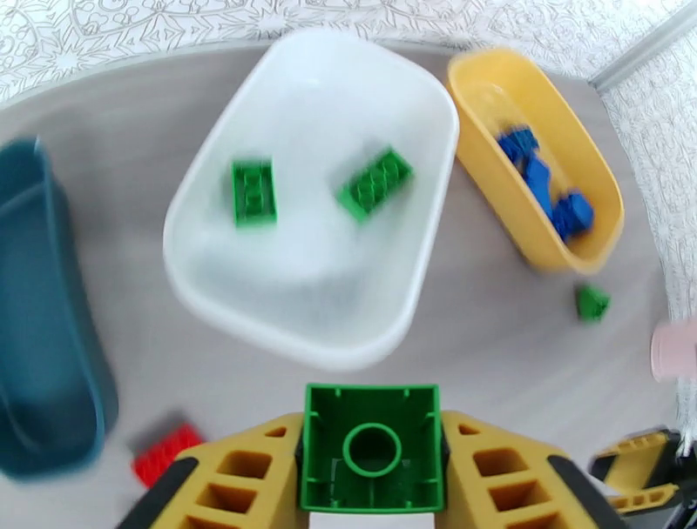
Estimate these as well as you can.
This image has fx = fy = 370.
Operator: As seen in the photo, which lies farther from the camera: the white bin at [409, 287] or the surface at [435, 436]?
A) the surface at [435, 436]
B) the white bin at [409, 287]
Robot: B)
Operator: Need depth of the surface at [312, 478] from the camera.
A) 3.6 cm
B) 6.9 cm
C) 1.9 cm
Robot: B)
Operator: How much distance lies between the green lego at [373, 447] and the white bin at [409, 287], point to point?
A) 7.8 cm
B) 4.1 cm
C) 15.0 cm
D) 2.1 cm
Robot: C)
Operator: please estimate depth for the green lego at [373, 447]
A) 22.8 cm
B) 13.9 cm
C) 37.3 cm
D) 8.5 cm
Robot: D)
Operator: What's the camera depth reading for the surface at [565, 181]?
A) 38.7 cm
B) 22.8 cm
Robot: A)
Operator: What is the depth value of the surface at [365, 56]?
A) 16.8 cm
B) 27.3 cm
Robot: B)
